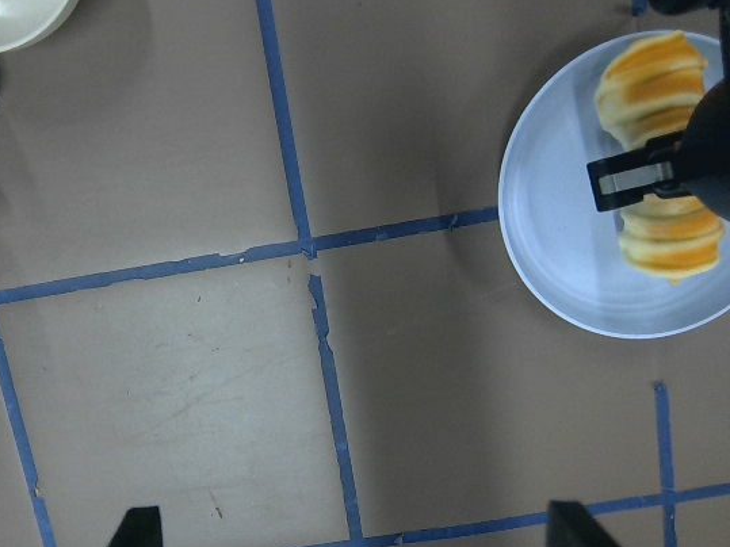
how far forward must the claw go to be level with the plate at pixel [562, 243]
28.9 cm
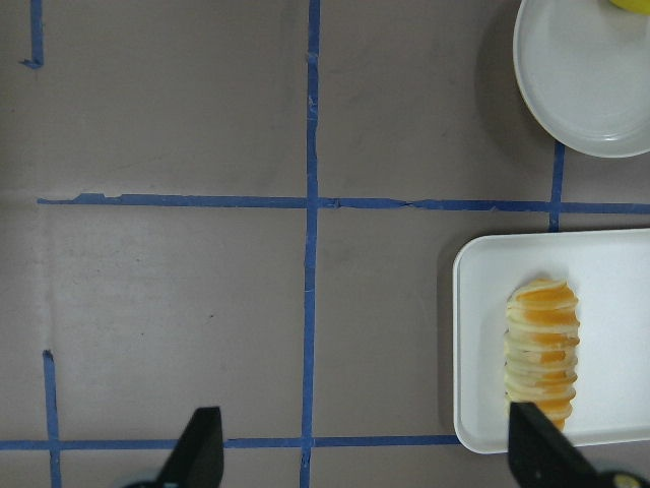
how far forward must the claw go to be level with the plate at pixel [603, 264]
31.2 cm
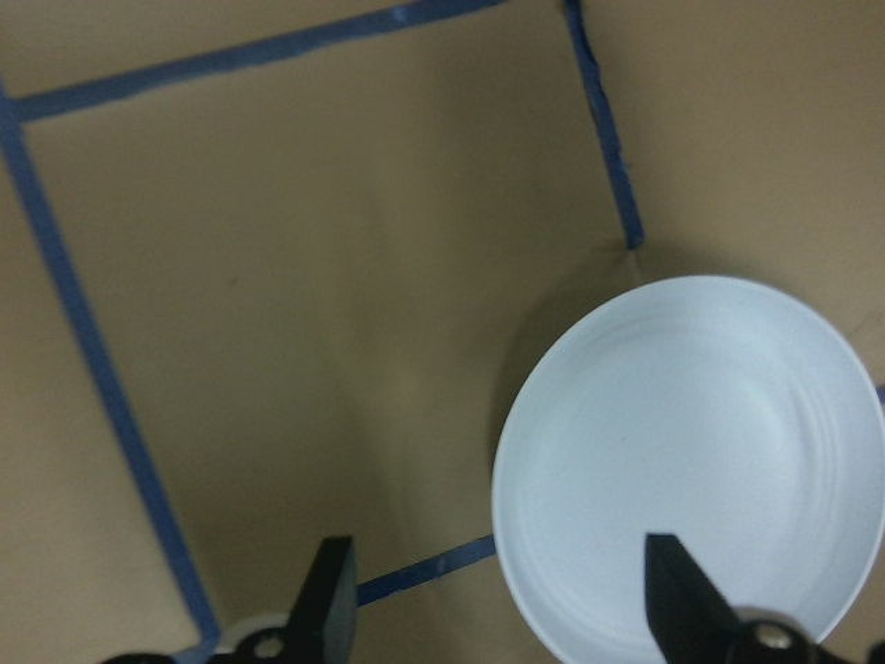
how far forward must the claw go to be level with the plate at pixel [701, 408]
15.5 cm
